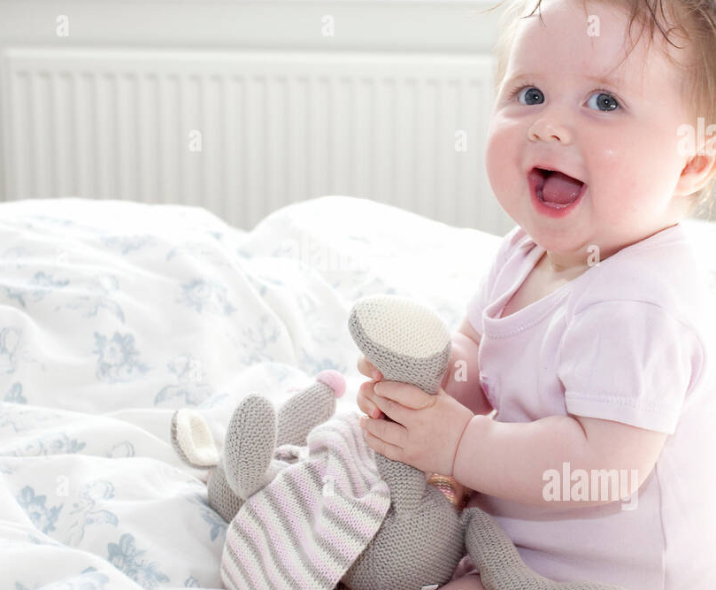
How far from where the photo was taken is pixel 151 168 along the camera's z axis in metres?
2.42

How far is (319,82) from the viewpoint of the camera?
2.39m

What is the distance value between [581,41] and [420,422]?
0.29 m

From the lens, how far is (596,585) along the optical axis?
77 cm

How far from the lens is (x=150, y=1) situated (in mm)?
2382

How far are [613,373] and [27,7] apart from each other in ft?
6.35

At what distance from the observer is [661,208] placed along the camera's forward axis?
0.85 m

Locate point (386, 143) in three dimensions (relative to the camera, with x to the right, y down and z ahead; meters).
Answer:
(0.06, -0.32, 2.42)

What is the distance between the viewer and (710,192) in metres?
0.97

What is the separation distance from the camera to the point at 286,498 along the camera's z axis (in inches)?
32.4

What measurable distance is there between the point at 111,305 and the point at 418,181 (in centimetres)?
126

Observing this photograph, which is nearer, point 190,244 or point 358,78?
point 190,244

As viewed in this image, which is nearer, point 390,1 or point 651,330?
point 651,330

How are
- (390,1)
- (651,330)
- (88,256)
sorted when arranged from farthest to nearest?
1. (390,1)
2. (88,256)
3. (651,330)

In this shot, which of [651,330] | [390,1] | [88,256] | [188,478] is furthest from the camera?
[390,1]

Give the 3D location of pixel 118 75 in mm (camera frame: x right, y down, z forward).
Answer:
(-497, -455, 2374)

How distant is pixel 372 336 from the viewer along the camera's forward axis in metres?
0.81

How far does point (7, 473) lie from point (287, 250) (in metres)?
0.61

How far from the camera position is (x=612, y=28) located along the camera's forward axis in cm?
81

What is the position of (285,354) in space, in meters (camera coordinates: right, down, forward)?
(-0.08, 0.07, 1.29)

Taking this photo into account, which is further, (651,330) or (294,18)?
(294,18)

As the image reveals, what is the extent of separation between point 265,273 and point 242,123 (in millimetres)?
1059

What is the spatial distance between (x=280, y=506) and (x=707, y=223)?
39.0 inches
